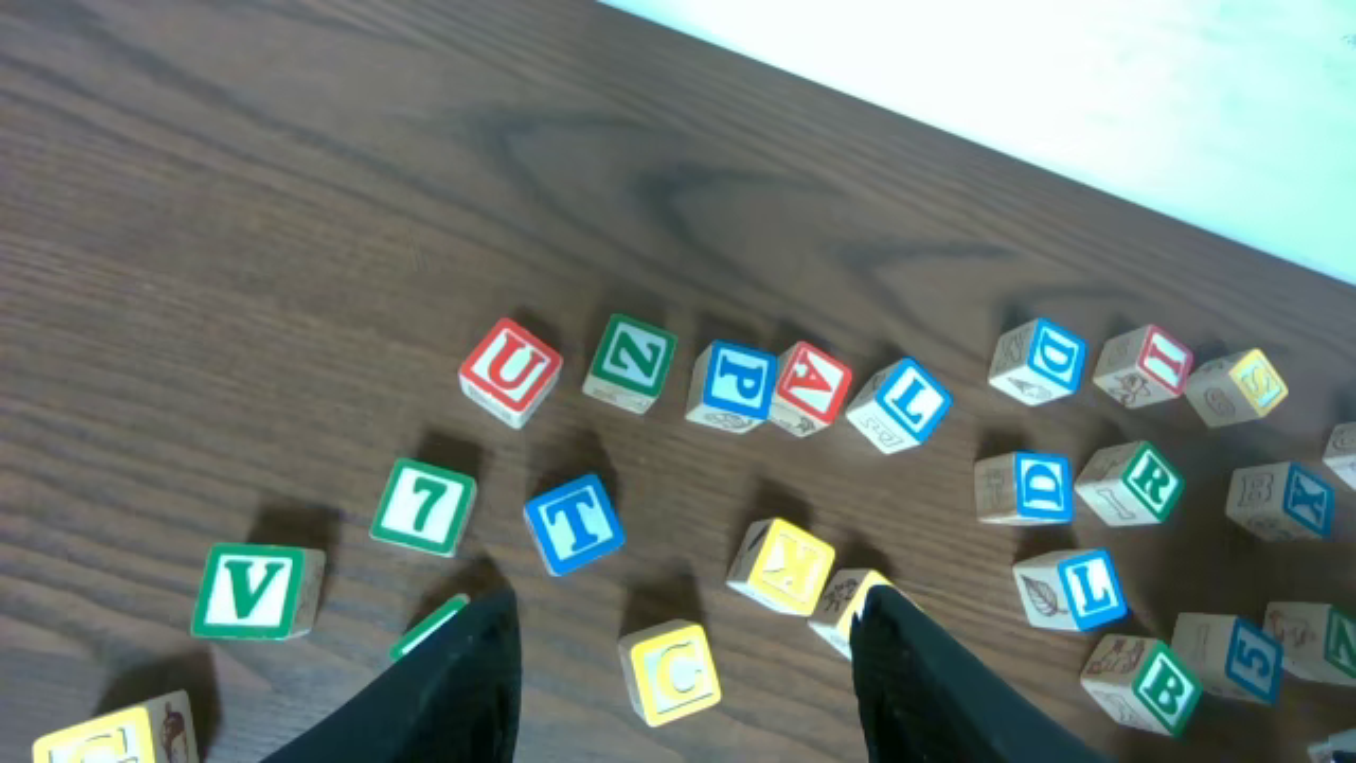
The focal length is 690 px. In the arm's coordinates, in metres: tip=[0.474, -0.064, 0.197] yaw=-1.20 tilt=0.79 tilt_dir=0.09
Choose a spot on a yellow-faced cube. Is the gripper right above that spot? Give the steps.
Yellow-faced cube: pixel (666, 653)
Spot straight below the gripper: (547, 605)
Offset right in the image ≈ 0.042 m
Offset up in the image ≈ -0.017 m
Image right, in the arm's axes = (cos(yaw), sin(yaw)) = (cos(-1.20), sin(-1.20)) = (0.362, -0.932)
Image up, in the arm's axes = (-sin(yaw), cos(yaw)) = (0.932, 0.362)
Move = offset right * image right + offset up * image up = 0.042 * (0.362, -0.932) + (-0.017) * (0.932, 0.362) = (-0.001, -0.045) m
Goal = tip + move = (0.474, -0.064) + (-0.001, -0.045) = (0.473, -0.109) m
Distance to move = sqrt((-0.001)^2 + (-0.045)^2) = 0.045 m
Lined up (within 0.02 m)? 0.045 >= 0.02, so no
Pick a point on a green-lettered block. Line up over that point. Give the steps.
Green-lettered block: pixel (420, 520)
Spot straight below the gripper: (547, 605)
Offset right in the image ≈ -0.051 m
Offset up in the image ≈ 0.029 m
Image right, in the arm's axes = (cos(yaw), sin(yaw)) = (cos(-1.20), sin(-1.20)) = (0.362, -0.932)
Image up, in the arm's axes = (-sin(yaw), cos(yaw)) = (0.932, 0.362)
Move = offset right * image right + offset up * image up = -0.051 * (0.362, -0.932) + 0.029 * (0.932, 0.362) = (0.009, 0.058) m
Goal = tip + move = (0.474, -0.064) + (0.009, 0.058) = (0.483, -0.006) m
Distance to move = sqrt(0.009^2 + 0.058^2) = 0.059 m
Lined up before moving (within 0.02 m)? 0.059 >= 0.02, so no
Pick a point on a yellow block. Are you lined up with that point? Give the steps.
Yellow block: pixel (115, 732)
Spot straight below the gripper: (547, 605)
Offset right in the image ≈ -0.133 m
Offset up in the image ≈ -0.038 m
Image right, in the arm's axes = (cos(yaw), sin(yaw)) = (cos(-1.20), sin(-1.20)) = (0.362, -0.932)
Image up, in the arm's axes = (-sin(yaw), cos(yaw)) = (0.932, 0.362)
Move = offset right * image right + offset up * image up = -0.133 * (0.362, -0.932) + (-0.038) * (0.932, 0.362) = (-0.084, 0.110) m
Goal = tip + move = (0.474, -0.064) + (-0.084, 0.110) = (0.390, 0.046) m
Distance to move = sqrt((-0.084)^2 + 0.110^2) = 0.138 m
Lined up (within 0.02 m)? 0.138 >= 0.02, so no
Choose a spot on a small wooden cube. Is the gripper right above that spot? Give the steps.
Small wooden cube: pixel (261, 579)
Spot straight below the gripper: (547, 605)
Offset right in the image ≈ -0.100 m
Offset up in the image ≈ 0.008 m
Image right, in the arm's axes = (cos(yaw), sin(yaw)) = (cos(-1.20), sin(-1.20)) = (0.362, -0.932)
Image up, in the arm's axes = (-sin(yaw), cos(yaw)) = (0.932, 0.362)
Move = offset right * image right + offset up * image up = -0.100 * (0.362, -0.932) + 0.008 * (0.932, 0.362) = (-0.029, 0.096) m
Goal = tip + move = (0.474, -0.064) + (-0.029, 0.096) = (0.445, 0.032) m
Distance to move = sqrt((-0.029)^2 + 0.096^2) = 0.100 m
Lined up (within 0.02 m)? 0.100 >= 0.02, so no
